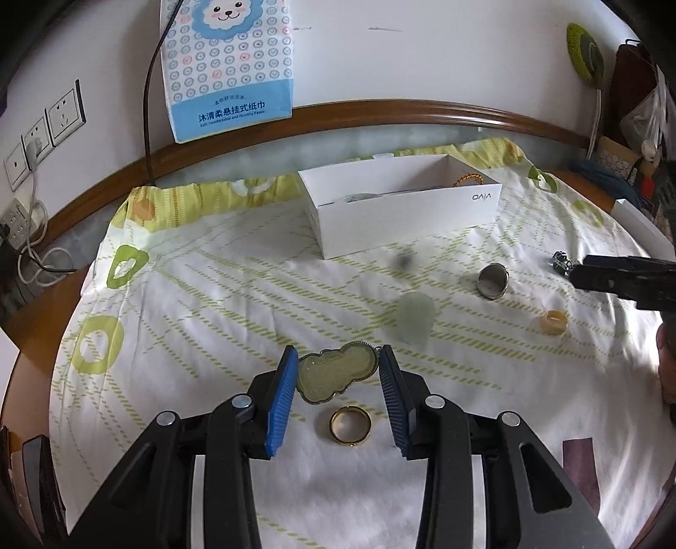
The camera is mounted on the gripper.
Q1. What is the depth value of point (237, 220) in mm?
A1. 270 mm

Q2. Camera distance of point (308, 442) in mm?
A2. 115 mm

Q3. Who's closer to the camera, point (359, 486) or point (409, 247)?
A3. point (359, 486)

Q4. What depth does the camera see the gourd-shaped green pendant near (336, 372) at in mm?
A4. 124 mm

Q5. Give the depth of point (240, 238) relative to the camera. (in mm)
A5. 246 mm

Q6. What's the z-distance of point (422, 218) from the camera in mm?
A6. 209 mm

Q7. I'm wondering how far point (237, 220) is from the gourd-shaped green pendant near (336, 372). (in mm)
A7. 219 mm

